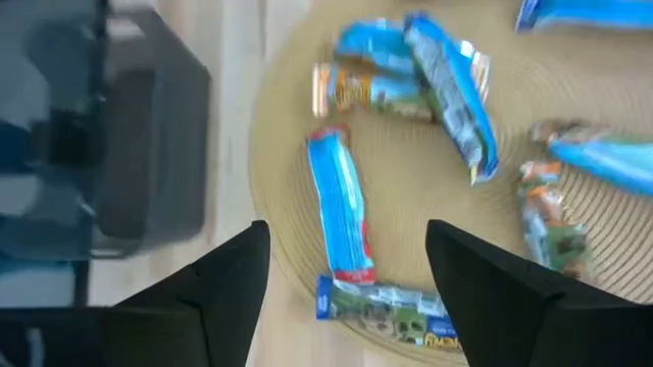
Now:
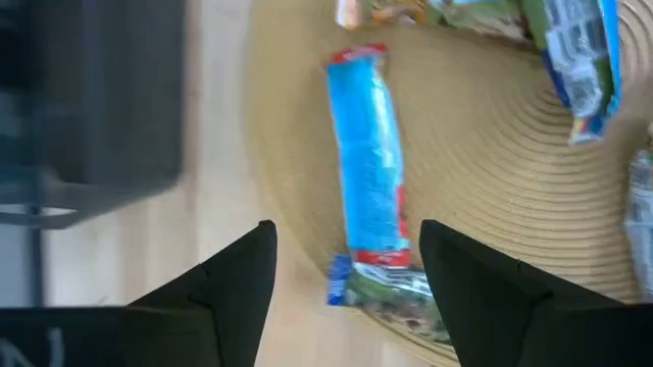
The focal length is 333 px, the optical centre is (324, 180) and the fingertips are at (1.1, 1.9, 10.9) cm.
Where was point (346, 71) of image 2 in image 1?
[320, 144]
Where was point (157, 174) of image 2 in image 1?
[184, 225]
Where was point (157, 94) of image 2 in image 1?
[189, 165]
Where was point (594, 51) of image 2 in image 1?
[471, 122]
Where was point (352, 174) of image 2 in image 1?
[329, 214]
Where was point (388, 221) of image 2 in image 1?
[357, 247]
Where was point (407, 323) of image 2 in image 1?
[377, 326]
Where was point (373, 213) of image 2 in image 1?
[345, 241]
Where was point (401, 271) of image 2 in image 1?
[369, 286]
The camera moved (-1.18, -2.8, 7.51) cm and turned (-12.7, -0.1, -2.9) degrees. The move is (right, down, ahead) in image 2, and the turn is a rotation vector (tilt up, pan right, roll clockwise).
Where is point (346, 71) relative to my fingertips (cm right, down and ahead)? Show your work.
In image 1: (320, 144)
Lens distortion: small
Corrected for the turn = (320, 144) rotated by (12.7, 0.1, 2.9) degrees = (324, 66)
Disparity in x = 324 - 346 = -22 px
Pixels from centre = 324 - 324 = 0 px
Depth = (focal length * move right - pixels from centre * move ahead) / disparity = (333 * (-1.18) - 0 * 7.51) / (-22) = (-392.94 - 0) / (-22) = -392.94 / (-22) = 17.9 cm
Right of the camera = (x - centre x) * depth / focal length = (346 - 324) * 17.9 / 333 = 1.2 cm
Down from the camera = (y - centre y) * depth / focal length = (71 - 180) * 17.9 / 333 = -5.9 cm
Offset = (right, down, depth) - fingertips = (1.2, -5.9, 17.9) - (1.1, 1.9, 10.9) = (0.1, -7.8, 7.0) cm
Between the fingers? no
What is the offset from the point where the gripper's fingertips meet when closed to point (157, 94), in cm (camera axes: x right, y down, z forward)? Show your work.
In image 1: (189, 165)
Lens distortion: small
Corrected for the turn = (189, 165) rotated by (12.7, 0.1, 2.9) degrees = (187, 82)
Disparity in x = 187 - 157 = 30 px
Pixels from centre = 187 - 324 = -137 px
Depth = (focal length * move right - pixels from centre * move ahead) / disparity = (333 * (-1.18) - (-137) * 7.51) / 30 = (-392.94 - (-1028.87)) / 30 = 635.93 / 30 = 21.2 cm
Right of the camera = (x - centre x) * depth / focal length = (157 - 324) * 21.2 / 333 = -10.6 cm
Down from the camera = (y - centre y) * depth / focal length = (94 - 180) * 21.2 / 333 = -5.5 cm
Offset = (right, down, depth) - fingertips = (-10.6, -5.5, 21.2) - (1.1, 1.9, 10.9) = (-11.7, -7.4, 10.3) cm
Between the fingers? no
